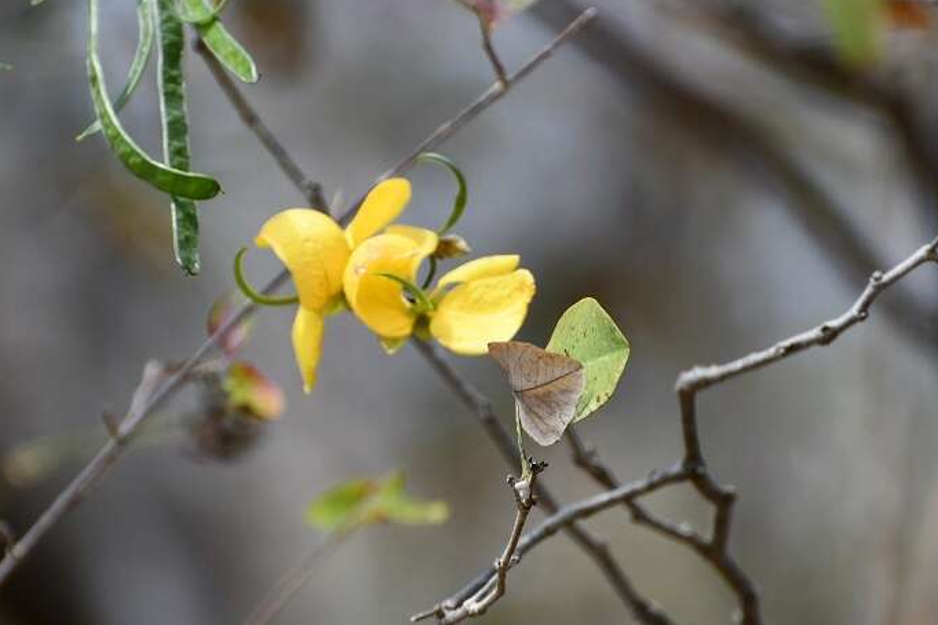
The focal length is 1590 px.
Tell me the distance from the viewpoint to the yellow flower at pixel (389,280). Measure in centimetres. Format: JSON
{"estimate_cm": 19.7}
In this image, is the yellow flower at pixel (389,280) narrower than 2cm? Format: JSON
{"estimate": false}
